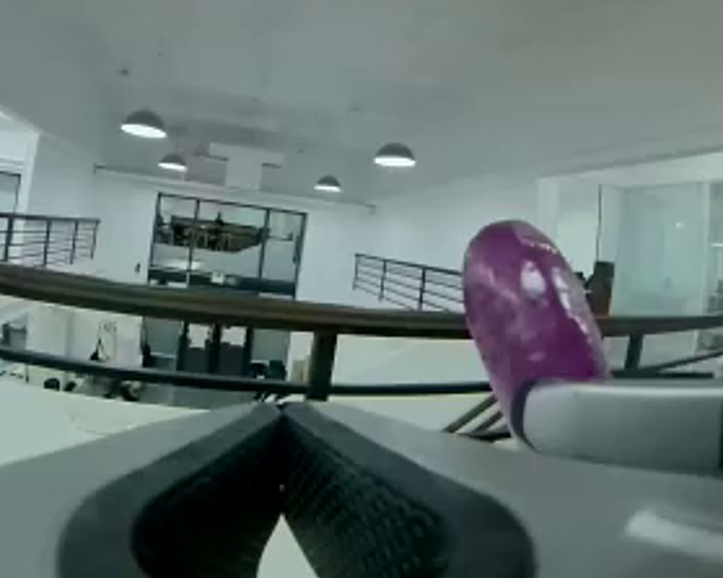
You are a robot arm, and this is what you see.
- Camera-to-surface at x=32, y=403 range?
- The surface at x=32, y=403 sits about 66 centimetres away.
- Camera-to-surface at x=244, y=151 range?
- The surface at x=244, y=151 sits about 675 centimetres away.
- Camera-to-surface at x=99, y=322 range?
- The surface at x=99, y=322 sits about 780 centimetres away.
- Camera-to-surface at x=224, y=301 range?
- The surface at x=224, y=301 sits about 96 centimetres away.
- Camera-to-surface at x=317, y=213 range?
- The surface at x=317, y=213 sits about 907 centimetres away.
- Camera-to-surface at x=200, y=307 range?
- The surface at x=200, y=307 sits about 93 centimetres away.
